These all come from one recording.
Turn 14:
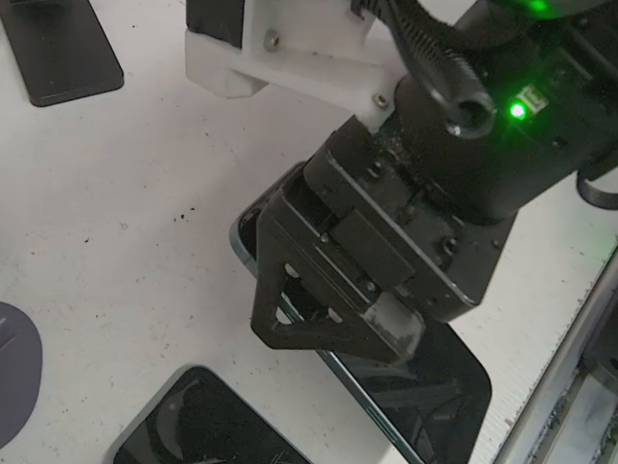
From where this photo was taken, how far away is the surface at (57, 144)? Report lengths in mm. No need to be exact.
About 337 mm
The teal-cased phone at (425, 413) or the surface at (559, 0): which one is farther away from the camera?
The teal-cased phone at (425, 413)
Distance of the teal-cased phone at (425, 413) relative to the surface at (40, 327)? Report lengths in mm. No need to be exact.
About 205 mm
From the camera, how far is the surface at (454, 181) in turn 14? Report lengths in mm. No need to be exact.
About 169 mm
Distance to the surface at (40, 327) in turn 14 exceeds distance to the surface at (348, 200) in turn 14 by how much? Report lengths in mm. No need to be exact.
About 110 mm
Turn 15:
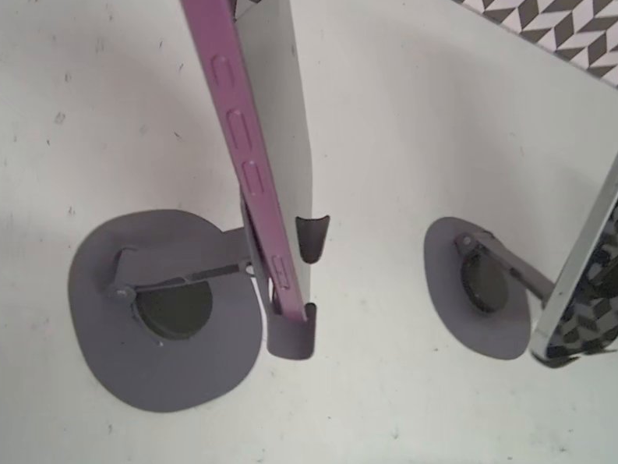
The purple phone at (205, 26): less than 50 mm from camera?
No
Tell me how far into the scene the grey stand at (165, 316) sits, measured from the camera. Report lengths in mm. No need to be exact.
About 215 mm
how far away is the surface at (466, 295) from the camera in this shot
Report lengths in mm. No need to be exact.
About 333 mm
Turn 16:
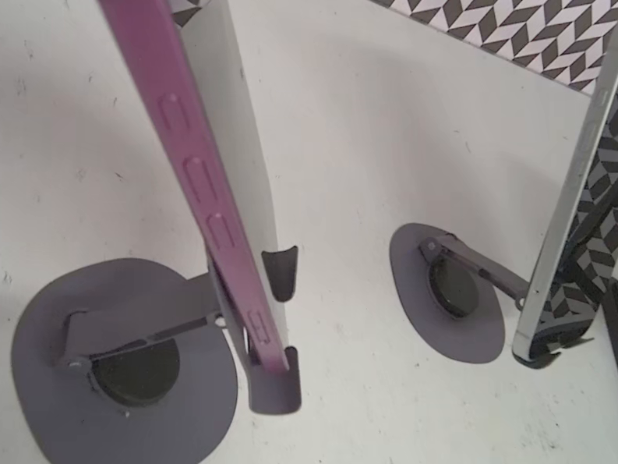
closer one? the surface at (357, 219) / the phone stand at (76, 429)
The phone stand at (76, 429)
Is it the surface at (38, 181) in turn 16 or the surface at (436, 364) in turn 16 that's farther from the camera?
The surface at (436, 364) in turn 16
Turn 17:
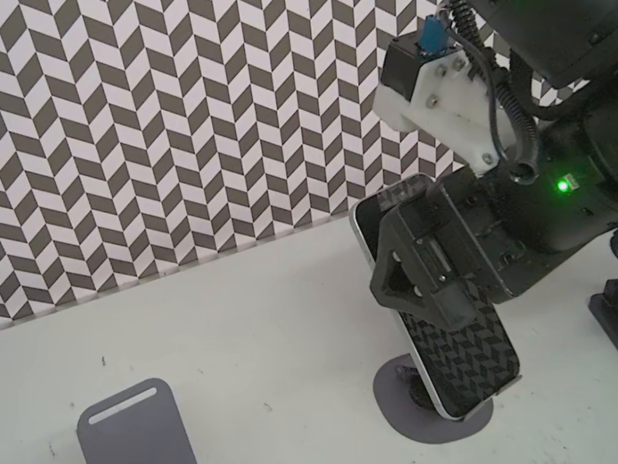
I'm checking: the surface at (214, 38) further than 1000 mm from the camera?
No
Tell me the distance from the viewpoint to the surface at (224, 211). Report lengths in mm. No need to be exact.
About 615 mm
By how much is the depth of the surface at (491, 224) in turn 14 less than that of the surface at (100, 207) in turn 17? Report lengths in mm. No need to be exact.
365 mm
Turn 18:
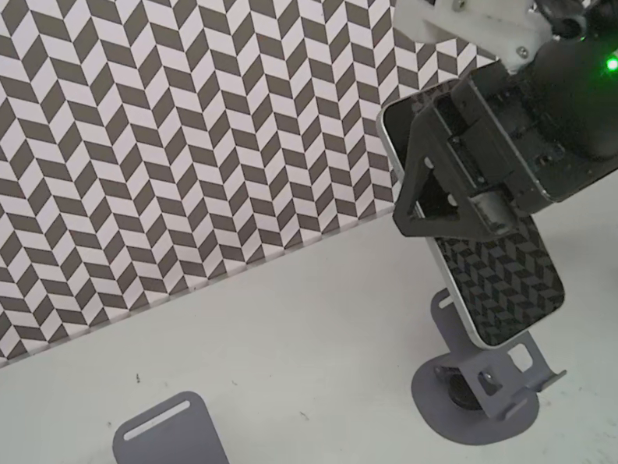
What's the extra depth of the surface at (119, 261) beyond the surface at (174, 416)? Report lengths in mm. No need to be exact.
About 275 mm
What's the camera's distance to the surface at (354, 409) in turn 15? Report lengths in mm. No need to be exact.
About 258 mm
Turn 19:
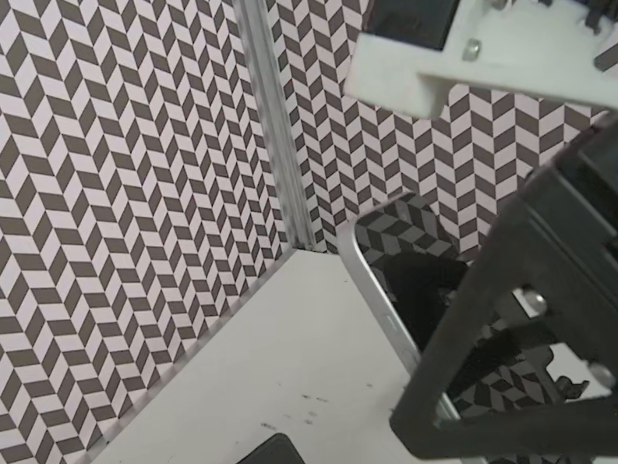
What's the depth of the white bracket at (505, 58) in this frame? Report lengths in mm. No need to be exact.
About 167 mm
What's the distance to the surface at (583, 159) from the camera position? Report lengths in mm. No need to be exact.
About 133 mm
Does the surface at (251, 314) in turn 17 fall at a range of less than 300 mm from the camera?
No
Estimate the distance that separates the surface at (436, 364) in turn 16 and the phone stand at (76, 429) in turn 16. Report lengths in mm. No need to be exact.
About 191 mm
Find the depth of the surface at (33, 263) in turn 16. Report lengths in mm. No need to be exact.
About 192 mm
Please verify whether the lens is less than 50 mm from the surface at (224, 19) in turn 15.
No
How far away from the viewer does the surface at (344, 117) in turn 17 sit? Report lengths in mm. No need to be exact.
About 620 mm
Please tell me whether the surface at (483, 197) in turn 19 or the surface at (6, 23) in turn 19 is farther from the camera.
The surface at (483, 197) in turn 19
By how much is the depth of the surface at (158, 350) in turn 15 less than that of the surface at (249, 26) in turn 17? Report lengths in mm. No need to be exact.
312 mm
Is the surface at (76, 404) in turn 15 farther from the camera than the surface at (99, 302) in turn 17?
No
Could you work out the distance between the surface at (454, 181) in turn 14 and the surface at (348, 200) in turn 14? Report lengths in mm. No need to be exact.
About 32 mm
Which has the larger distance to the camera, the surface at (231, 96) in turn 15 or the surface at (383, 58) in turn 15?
The surface at (383, 58) in turn 15
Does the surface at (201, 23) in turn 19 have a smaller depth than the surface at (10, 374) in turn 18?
No
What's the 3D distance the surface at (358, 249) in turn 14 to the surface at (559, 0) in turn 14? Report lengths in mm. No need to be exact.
About 86 mm
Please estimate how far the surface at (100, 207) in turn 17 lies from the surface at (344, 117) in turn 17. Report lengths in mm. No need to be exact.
About 294 mm
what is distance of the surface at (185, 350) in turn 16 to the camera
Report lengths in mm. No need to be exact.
About 213 mm
